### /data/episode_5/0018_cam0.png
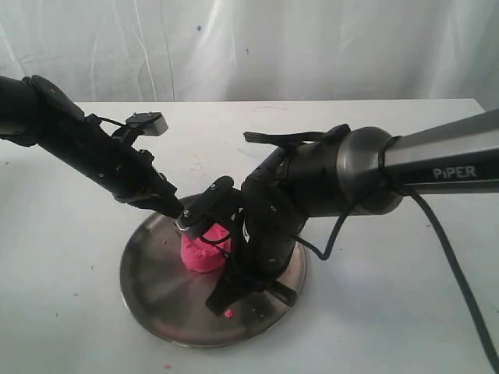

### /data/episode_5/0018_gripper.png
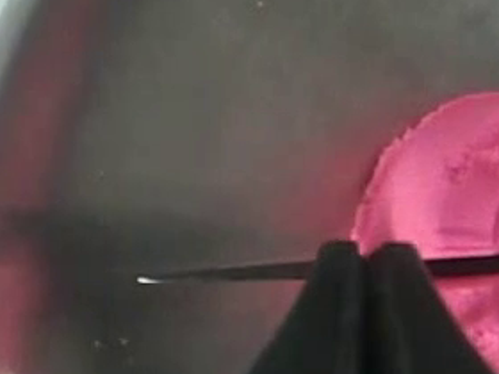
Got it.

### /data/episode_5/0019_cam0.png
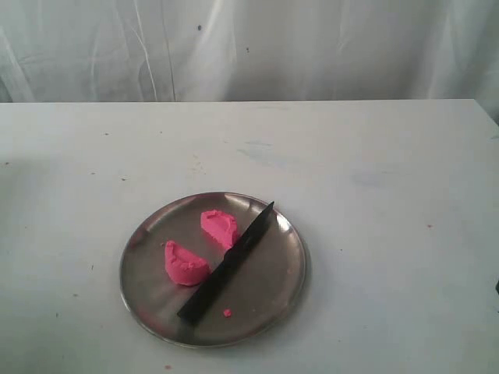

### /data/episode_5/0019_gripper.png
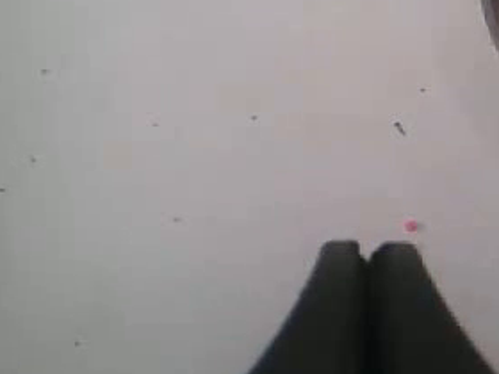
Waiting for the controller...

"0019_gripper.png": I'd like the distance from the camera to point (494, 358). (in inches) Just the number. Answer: 9.9
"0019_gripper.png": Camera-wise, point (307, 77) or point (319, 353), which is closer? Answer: point (319, 353)
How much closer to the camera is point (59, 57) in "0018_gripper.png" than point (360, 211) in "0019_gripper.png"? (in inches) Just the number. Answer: 5.3
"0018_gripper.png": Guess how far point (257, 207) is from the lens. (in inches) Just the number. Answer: 6.7
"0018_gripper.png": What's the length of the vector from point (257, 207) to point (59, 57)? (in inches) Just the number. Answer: 1.8
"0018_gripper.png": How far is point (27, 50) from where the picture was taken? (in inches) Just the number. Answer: 5.9
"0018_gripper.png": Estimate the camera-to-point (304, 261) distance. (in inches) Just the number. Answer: 6.9
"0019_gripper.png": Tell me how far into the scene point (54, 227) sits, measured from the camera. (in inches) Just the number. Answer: 11.9
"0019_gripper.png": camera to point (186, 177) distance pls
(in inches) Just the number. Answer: 12.1
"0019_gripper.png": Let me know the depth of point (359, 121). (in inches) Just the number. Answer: 12.4
